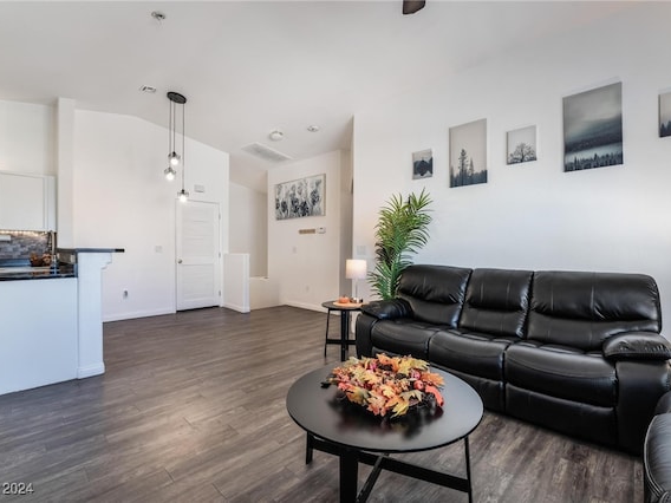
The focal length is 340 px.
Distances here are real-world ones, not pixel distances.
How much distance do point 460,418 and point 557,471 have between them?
901 millimetres

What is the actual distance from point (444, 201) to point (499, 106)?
3.50ft

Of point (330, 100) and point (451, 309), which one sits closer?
point (451, 309)

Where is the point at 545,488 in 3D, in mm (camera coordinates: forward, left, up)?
(1635, -1035, -1167)

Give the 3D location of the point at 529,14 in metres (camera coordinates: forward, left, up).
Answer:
(2.80, -1.64, 2.00)

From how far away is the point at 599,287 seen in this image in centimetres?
249

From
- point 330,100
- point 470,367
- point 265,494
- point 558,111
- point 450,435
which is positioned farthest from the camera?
point 330,100

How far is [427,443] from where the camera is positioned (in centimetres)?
120

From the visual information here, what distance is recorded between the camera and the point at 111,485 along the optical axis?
169 centimetres

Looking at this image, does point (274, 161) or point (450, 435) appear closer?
point (450, 435)

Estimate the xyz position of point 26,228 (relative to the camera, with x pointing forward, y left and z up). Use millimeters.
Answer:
(4606, 4092, 306)

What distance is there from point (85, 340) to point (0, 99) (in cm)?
389

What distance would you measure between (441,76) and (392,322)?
276cm

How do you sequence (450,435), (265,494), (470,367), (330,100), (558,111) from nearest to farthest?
(450,435) → (265,494) → (470,367) → (558,111) → (330,100)

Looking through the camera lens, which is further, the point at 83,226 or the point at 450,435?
the point at 83,226

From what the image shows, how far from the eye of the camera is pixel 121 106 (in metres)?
5.06

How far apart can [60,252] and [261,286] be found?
327cm

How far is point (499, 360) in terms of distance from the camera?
91.1 inches

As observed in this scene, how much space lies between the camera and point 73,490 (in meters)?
1.66

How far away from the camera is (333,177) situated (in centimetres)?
602

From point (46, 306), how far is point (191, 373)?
1.34 meters

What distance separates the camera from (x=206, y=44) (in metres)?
3.48

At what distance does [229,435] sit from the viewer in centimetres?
214
